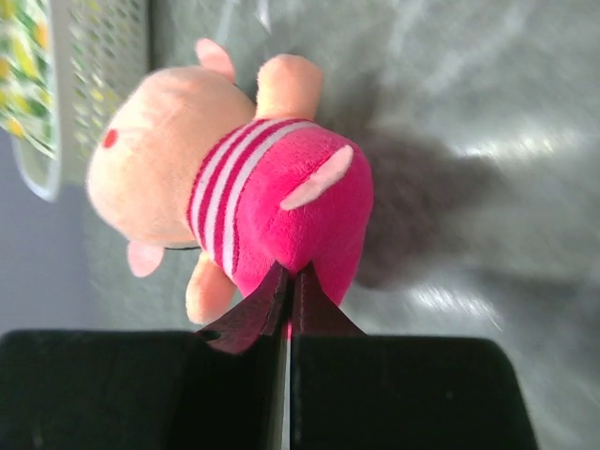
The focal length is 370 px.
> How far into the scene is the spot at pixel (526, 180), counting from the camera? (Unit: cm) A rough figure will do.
Looking through the camera, the spot at pixel (526, 180) is about 14 centimeters away.
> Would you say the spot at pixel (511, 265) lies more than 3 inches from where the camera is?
yep
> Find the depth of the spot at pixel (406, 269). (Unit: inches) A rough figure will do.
Relative to the camera, the spot at pixel (406, 269) sits at a depth of 7 inches.
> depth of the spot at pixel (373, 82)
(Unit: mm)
From the lens, the spot at pixel (373, 82) is about 179 millimeters away.
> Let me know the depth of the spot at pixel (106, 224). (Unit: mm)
The camera sees the spot at pixel (106, 224) at a depth of 507 millimeters.
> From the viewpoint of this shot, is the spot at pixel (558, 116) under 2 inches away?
nope
